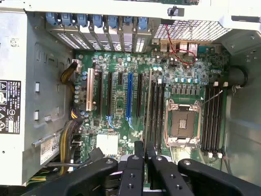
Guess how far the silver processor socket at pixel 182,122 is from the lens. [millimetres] 338
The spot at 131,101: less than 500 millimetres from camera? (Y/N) Y
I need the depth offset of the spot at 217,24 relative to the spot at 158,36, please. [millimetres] -60
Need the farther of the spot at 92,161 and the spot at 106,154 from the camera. spot at 106,154
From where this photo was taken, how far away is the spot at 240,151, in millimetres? 300
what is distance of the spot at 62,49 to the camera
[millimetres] 283
